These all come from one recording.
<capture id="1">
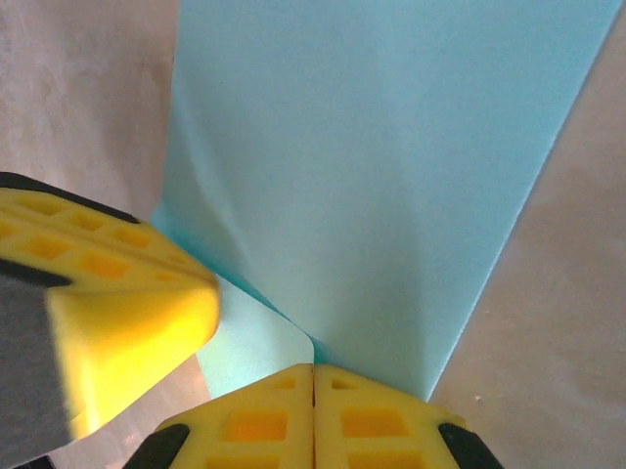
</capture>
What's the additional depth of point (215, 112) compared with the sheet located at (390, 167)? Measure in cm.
2.9cm

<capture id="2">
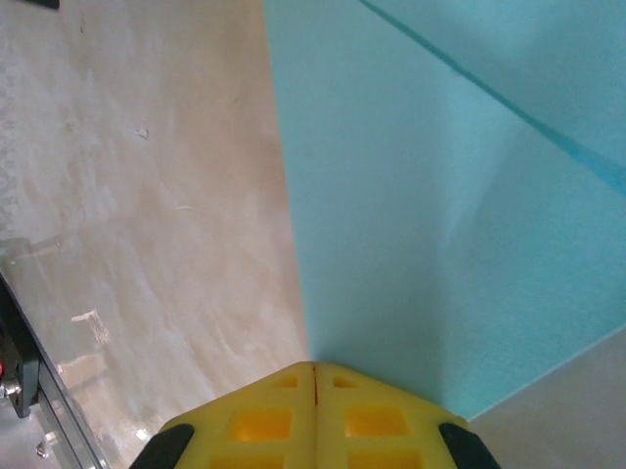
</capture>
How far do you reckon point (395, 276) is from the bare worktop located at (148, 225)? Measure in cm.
9.6cm

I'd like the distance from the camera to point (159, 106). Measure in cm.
12.1cm

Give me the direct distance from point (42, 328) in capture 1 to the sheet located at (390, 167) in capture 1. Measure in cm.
7.2cm

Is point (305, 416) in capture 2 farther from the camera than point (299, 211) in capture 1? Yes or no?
No

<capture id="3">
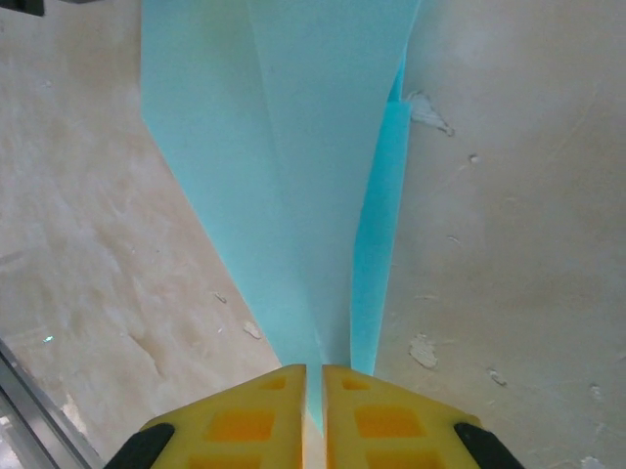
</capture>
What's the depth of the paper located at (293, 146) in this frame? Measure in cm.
10.2cm

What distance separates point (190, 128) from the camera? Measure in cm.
12.6cm

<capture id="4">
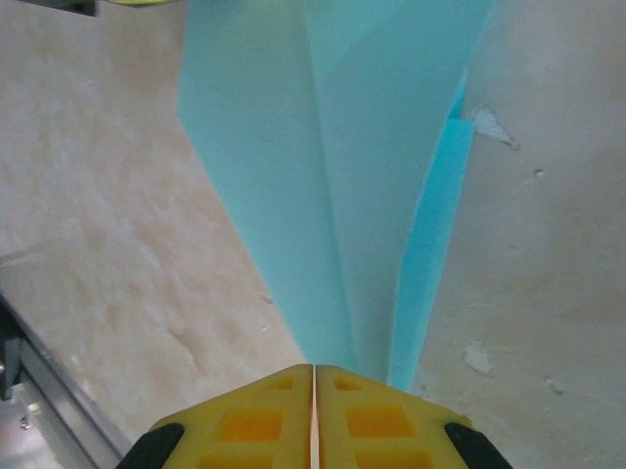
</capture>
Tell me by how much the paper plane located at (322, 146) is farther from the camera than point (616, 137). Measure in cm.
3.8cm

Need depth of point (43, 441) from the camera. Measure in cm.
27.7cm

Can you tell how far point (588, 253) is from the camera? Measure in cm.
7.8cm

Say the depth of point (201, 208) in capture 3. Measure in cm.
12.8cm

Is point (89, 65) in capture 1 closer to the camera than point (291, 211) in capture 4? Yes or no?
No

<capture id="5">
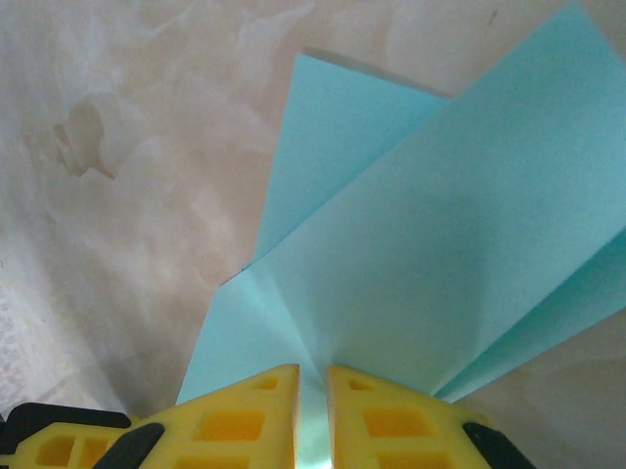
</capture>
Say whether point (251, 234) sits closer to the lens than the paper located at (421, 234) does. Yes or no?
No

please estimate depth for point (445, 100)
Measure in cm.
6.5cm

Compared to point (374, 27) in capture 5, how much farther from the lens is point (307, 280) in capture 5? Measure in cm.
2.1cm

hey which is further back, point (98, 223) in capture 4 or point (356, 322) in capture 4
Point (98, 223) in capture 4

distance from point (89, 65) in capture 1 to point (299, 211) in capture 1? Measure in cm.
11.4cm

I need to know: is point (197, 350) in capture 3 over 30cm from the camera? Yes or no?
No

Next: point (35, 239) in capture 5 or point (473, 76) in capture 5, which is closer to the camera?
Point (473, 76) in capture 5

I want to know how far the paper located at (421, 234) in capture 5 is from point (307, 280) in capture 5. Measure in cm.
3.0cm

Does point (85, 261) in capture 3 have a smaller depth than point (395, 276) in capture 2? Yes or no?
No

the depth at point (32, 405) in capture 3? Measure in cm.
24.5cm

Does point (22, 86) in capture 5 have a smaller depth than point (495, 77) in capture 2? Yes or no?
No

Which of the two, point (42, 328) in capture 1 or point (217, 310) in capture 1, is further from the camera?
Point (217, 310) in capture 1

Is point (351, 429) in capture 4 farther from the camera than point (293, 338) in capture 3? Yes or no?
No

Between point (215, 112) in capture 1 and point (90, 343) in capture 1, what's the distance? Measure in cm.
6.3cm

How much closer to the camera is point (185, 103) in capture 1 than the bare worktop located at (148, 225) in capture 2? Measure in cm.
2.7cm

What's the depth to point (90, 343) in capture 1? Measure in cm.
7.5cm

